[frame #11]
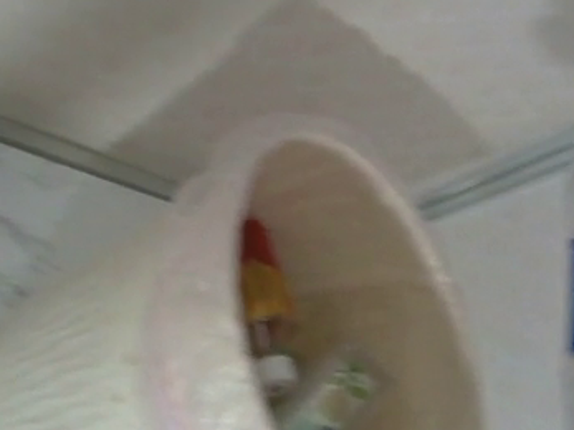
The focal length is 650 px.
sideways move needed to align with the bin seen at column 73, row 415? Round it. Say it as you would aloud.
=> Four inches left
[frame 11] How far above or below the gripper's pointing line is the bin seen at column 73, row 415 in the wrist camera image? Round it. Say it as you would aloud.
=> Ten inches down
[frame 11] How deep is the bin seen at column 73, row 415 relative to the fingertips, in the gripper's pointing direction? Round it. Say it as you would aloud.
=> Seven inches
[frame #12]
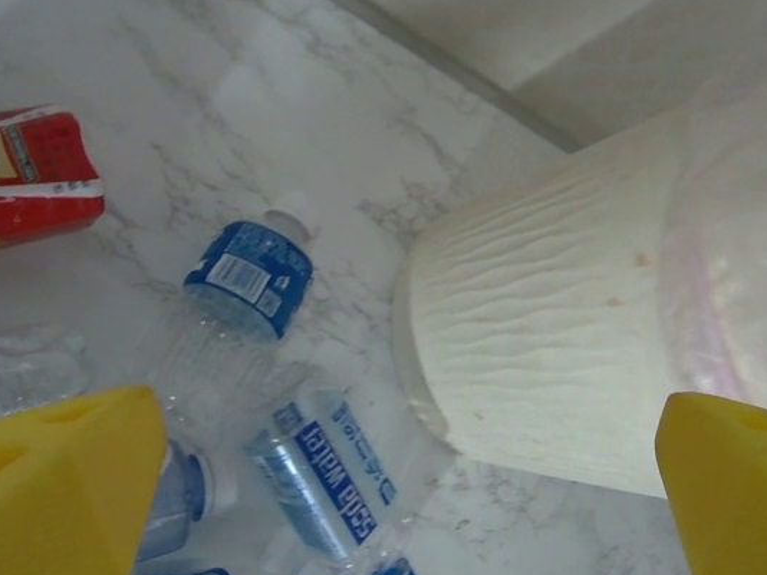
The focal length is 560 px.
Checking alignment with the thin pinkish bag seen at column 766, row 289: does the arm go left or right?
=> Right
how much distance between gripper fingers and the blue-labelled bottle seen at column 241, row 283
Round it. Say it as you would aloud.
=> Nine inches
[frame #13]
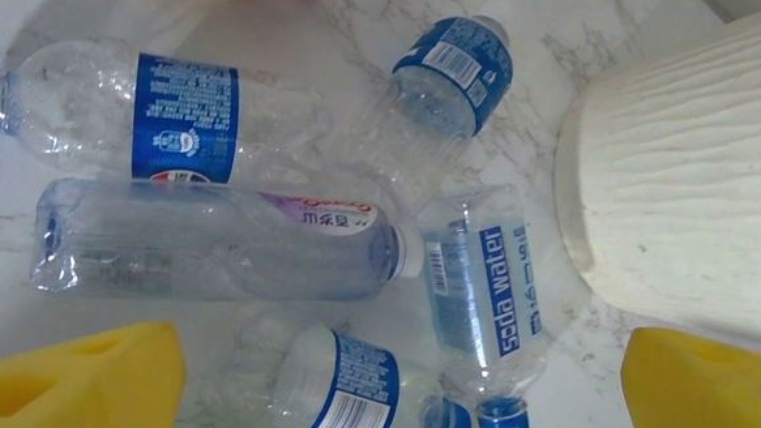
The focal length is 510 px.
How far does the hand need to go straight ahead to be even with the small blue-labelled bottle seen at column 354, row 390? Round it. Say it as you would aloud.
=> Four inches
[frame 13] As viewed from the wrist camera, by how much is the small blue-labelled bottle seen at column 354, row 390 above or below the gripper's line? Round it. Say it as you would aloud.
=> Five inches down
